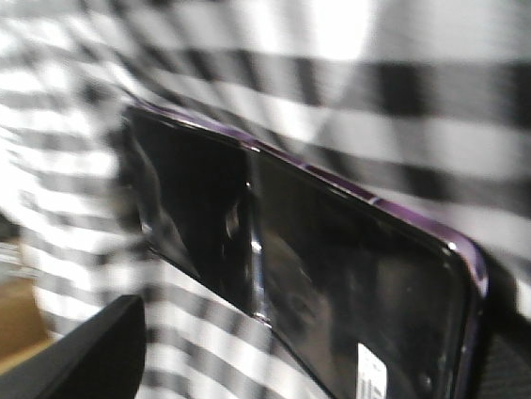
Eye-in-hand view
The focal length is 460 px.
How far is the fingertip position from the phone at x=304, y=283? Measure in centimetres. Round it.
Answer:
approximately 1 centimetre
